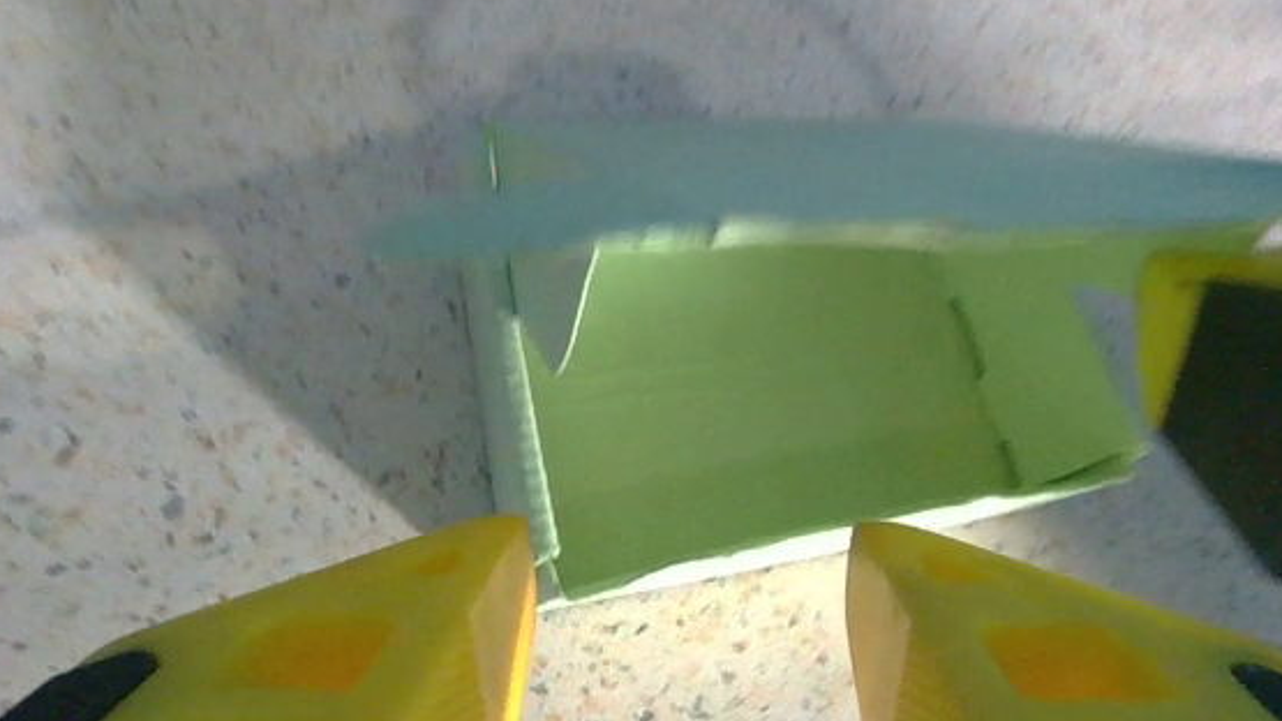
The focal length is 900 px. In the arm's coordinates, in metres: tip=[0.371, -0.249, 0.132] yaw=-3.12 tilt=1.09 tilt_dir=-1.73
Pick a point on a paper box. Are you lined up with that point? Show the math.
Paper box: pixel (761, 338)
Going straight down, the gripper lands at: (512, 700)
Offset right in the image ≈ 0.059 m
Offset up in the image ≈ 0.093 m
Image right, in the arm's axes = (cos(yaw), sin(yaw)) = (cos(-3.12), sin(-3.12)) = (-1.000, -0.022)
Image up, in the arm's axes = (-sin(yaw), cos(yaw)) = (0.022, -1.000)
Move = offset right × image right + offset up × image up = 0.059 × (-1.000, -0.022) + 0.093 × (0.022, -1.000) = (-0.057, -0.094) m
New position = tip + move = (0.371, -0.249) + (-0.057, -0.094) = (0.314, -0.343) m
Distance to move = √((-0.057)² + (-0.094)²) = 0.110 m
Lined up (within 0.02 m)? 0.110 ≥ 0.02, so no
